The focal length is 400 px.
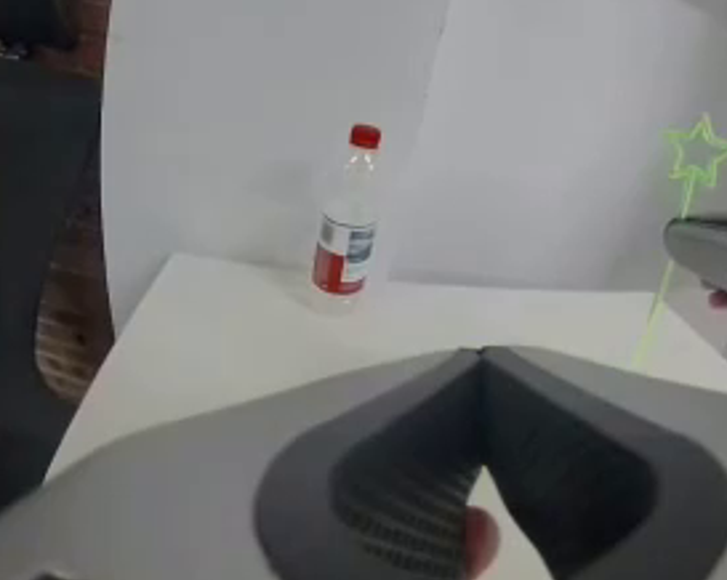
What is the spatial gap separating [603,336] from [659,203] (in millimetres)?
408

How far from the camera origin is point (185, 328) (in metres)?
0.442

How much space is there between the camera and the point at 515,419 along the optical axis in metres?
0.099

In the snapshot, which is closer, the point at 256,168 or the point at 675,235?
the point at 675,235

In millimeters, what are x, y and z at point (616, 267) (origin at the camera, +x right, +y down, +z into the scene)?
(551, -23, 788)

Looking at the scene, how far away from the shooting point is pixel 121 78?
42.0cm

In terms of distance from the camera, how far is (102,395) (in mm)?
355

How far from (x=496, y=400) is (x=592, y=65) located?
2.253 feet

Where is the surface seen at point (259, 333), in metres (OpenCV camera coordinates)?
(-0.113, 0.050, 0.462)

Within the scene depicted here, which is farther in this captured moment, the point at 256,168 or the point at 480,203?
the point at 480,203

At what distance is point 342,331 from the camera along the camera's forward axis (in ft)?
1.598

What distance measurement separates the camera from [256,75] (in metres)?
0.416

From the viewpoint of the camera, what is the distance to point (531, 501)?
96 mm

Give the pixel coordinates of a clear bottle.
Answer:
[344, 219]

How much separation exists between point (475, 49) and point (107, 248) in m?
0.629

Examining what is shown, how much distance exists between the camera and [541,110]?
0.586 meters

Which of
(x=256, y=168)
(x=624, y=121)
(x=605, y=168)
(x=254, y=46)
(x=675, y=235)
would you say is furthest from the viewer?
(x=605, y=168)

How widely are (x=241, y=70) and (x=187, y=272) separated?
0.845 ft
